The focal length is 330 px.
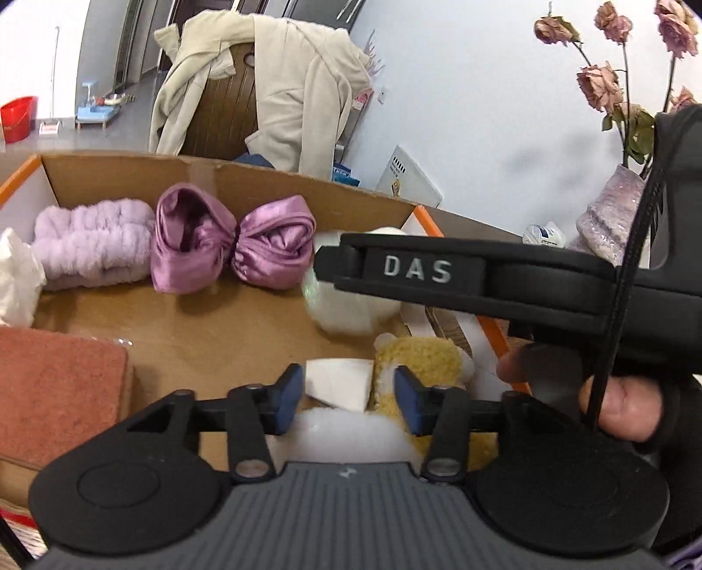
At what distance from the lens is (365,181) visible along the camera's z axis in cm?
145.0

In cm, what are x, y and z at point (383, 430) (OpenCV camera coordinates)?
(1.5, 6.1, 13.5)

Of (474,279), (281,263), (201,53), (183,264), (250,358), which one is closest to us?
(474,279)

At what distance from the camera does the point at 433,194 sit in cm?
97.8

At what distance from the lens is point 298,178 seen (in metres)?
0.225

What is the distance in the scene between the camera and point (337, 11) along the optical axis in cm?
179.7

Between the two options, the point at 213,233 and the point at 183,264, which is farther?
the point at 213,233

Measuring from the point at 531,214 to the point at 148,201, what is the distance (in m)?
0.721

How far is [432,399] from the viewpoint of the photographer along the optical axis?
0.337ft

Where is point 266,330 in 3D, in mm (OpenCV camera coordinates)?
(-53, 25, 205)

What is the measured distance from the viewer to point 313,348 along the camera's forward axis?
0.208 meters

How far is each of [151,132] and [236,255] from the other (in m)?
0.720

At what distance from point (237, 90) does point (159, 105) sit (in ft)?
0.646

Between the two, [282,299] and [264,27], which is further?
[264,27]

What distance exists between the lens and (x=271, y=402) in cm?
9.9

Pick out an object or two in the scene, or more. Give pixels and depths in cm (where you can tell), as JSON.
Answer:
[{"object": "white foam wedge", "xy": [338, 384], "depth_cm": 17.1}, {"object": "yellow plush", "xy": [421, 360], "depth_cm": 17.3}, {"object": "pinkish sponge", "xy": [57, 390]}, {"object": "orange-edged cardboard box", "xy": [272, 180], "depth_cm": 22.1}, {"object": "purple satin bow", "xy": [233, 237], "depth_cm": 20.2}, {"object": "lilac fluffy band", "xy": [92, 241]}]

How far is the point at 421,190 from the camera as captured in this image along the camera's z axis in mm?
1041

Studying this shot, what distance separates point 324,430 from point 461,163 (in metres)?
0.927
